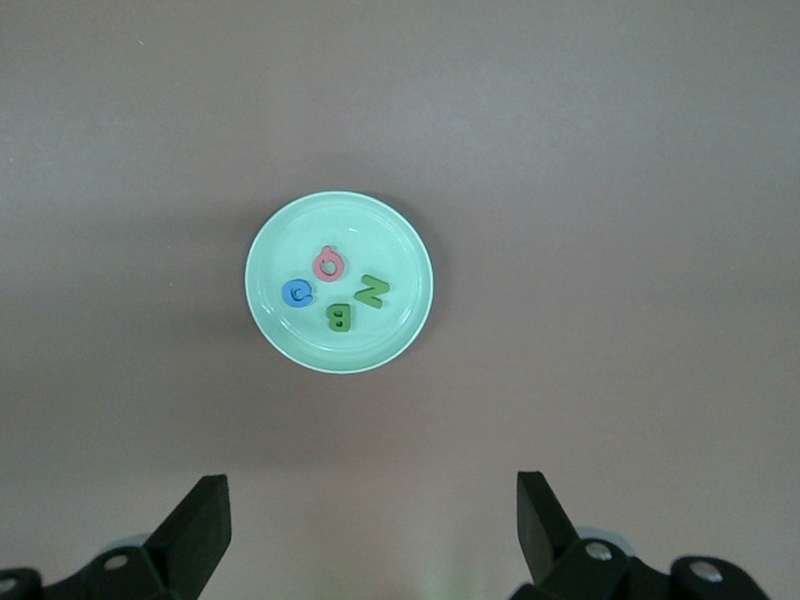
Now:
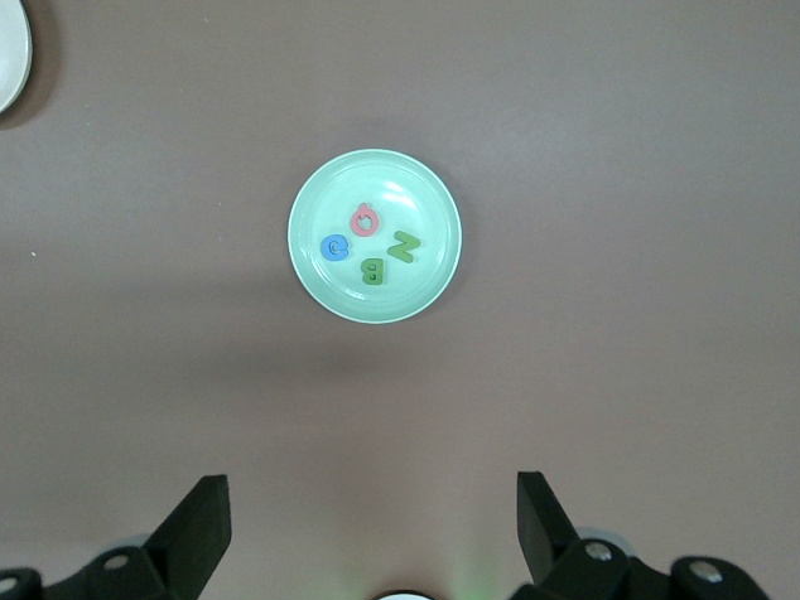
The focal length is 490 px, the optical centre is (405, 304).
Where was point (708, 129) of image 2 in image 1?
[694, 164]
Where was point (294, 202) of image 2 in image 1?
[251, 248]
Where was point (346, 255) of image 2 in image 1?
[310, 301]
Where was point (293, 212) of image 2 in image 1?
[250, 258]
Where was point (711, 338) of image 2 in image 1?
[690, 377]
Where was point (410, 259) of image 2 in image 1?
[379, 304]
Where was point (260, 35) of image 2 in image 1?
[204, 61]
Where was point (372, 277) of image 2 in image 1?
[339, 324]
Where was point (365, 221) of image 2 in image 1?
[329, 265]
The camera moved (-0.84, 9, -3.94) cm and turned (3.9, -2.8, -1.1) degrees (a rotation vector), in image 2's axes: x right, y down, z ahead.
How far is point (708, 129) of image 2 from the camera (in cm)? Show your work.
Same point in image 1: (694, 164)
Lens distortion: small
Without the rotation = (694, 164) rotated by (-3.9, 2.8, 1.1) degrees = (724, 202)
Parallax in y = 202 - 129 = 73 px
Pixels from centre = 202 - 304 = -102 px
Depth = (focal length × move down - pixels from centre × move ahead) / parallax = (490 × 9 - (-102) × (-3.94)) / 73 = (4410 - 401.88) / 73 = 4008.12 / 73 = 54.9 cm
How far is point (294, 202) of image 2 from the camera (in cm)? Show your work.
Same point in image 1: (251, 248)
Lens distortion: small
Without the rotation = (251, 248) rotated by (-3.9, 2.8, 1.1) degrees = (278, 279)
Parallax in y = 279 - 202 = 77 px
Pixels from centre = 279 - 304 = -25 px
Depth = (focal length × move down - pixels from centre × move ahead) / parallax = (490 × 9 - (-25) × (-3.94)) / 77 = (4410 - 98.5) / 77 = 4311.5 / 77 = 56.0 cm
